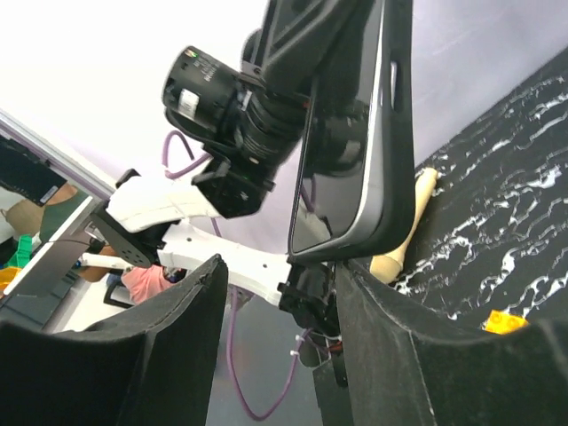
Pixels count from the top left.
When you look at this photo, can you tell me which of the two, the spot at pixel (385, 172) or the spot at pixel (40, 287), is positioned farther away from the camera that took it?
spot at pixel (40, 287)
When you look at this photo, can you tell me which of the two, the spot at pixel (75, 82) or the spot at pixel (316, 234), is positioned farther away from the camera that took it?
spot at pixel (75, 82)
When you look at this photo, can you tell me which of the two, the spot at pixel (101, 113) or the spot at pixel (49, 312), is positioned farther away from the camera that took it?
spot at pixel (49, 312)
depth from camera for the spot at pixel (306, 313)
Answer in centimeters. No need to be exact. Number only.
50
